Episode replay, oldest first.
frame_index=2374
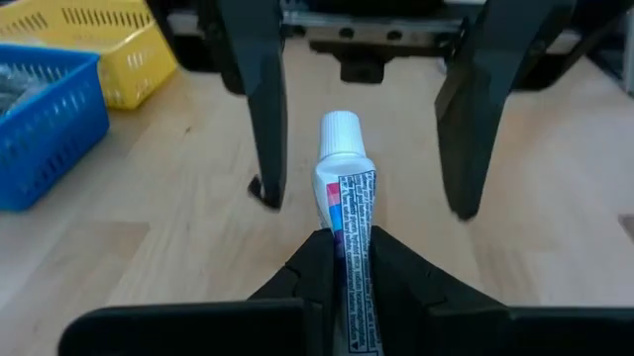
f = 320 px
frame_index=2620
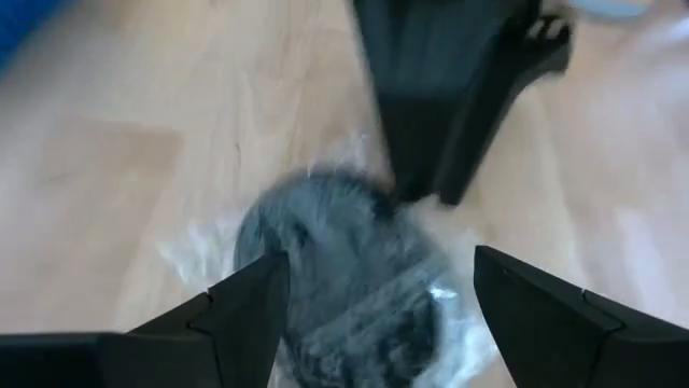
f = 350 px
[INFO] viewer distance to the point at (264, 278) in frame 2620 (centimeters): 8.2
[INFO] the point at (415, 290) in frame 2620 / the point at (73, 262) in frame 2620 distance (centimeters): 12.4
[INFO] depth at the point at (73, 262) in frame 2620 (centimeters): 11.8
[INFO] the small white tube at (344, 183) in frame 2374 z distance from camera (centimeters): 10.6
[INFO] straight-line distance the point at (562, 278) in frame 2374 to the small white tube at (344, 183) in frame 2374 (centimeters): 14.7
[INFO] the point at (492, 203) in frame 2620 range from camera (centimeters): 16.7
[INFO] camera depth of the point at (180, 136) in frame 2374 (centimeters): 25.3
